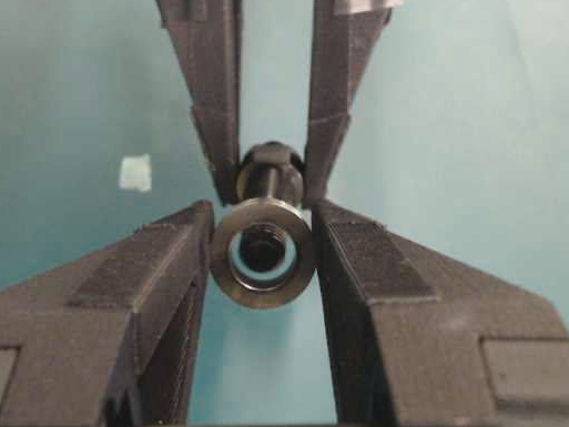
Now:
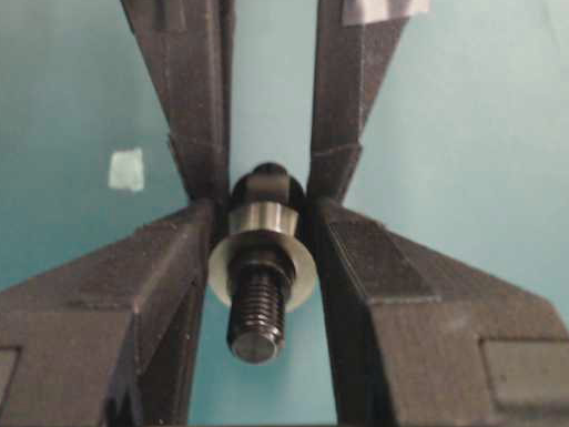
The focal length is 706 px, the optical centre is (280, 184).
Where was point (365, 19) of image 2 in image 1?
[352, 10]
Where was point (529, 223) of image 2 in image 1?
[499, 219]
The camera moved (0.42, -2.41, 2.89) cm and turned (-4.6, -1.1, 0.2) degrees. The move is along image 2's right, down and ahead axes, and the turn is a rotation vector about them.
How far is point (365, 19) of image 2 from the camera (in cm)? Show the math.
In image 1: (352, 10)
Lens distortion: small
Without the rotation = (352, 10) rotated by (4.6, 1.1, -0.2) degrees = (367, -52)
Disparity in y = -52 - 19 = -71 px
Pixels from centre = -52 - 184 = -236 px
Depth = (focal length * move down - pixels from centre * move ahead) / disparity = (706 * (-2.41) - (-236) * 2.89) / (-71) = (-1701.46 - (-682.04)) / (-71) = -1019.42 / (-71) = 14.4 cm
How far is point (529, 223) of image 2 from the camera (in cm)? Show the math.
In image 1: (499, 219)
Lens distortion: small
Without the rotation = (499, 219) rotated by (4.6, 1.1, -0.2) degrees = (514, 162)
Disparity in y = 162 - 223 = -61 px
Pixels from centre = 162 - 184 = -22 px
Depth = (focal length * move down - pixels from centre * move ahead) / disparity = (706 * (-2.41) - (-22) * 2.89) / (-61) = (-1701.46 - (-63.58)) / (-61) = -1637.88 / (-61) = 26.9 cm
